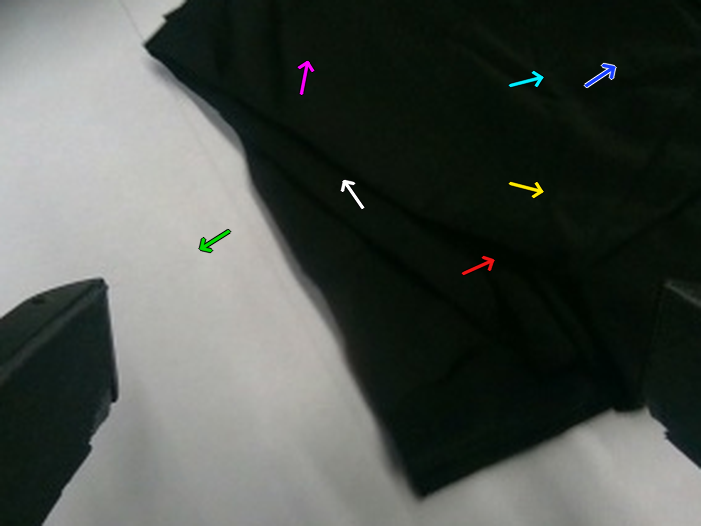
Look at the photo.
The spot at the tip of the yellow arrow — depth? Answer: The camera is separated from the spot at the tip of the yellow arrow by 13.7 cm.
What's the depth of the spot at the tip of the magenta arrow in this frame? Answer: Relative to the camera, the spot at the tip of the magenta arrow sits at a depth of 16.3 cm.
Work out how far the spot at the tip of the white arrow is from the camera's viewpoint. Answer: The spot at the tip of the white arrow lies at roughly 14.9 cm from the camera.
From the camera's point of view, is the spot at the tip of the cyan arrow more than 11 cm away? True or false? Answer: True.
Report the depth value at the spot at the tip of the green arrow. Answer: The distance from the camera to the spot at the tip of the green arrow comes out to 15.3 cm.
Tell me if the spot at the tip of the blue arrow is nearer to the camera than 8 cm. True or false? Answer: False.
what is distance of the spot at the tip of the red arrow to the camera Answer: Looking through the camera, the spot at the tip of the red arrow is about 13.6 cm away.
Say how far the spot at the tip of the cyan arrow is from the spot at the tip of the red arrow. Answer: The direct distance between the spot at the tip of the cyan arrow and the spot at the tip of the red arrow works out to 5.8 cm.
